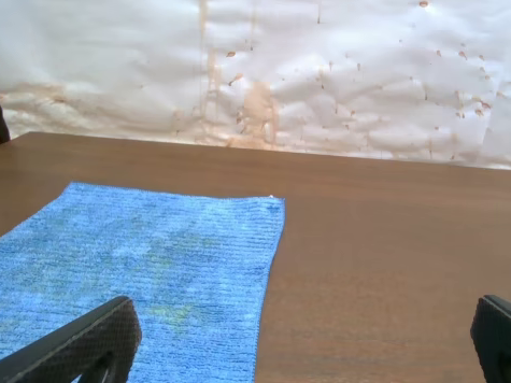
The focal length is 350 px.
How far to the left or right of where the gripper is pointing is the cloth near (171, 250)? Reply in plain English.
The left/right displacement of the cloth relative to the tool tip is 0.150 m left.
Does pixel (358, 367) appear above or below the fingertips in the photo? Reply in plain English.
In the photo, pixel (358, 367) is below the fingertips.
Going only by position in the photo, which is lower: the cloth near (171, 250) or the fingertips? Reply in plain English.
In the photo, the fingertips appear lower than the cloth near (171, 250).
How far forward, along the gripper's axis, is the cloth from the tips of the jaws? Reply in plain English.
The forward distance from the fingertips along the approach axis to the cloth is 0.226 m.
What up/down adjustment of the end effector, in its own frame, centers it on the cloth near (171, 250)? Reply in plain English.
The TCP, moving up or down in the gripper's own frame to center on the cloth near (171, 250), needs to go 0.150 m down.
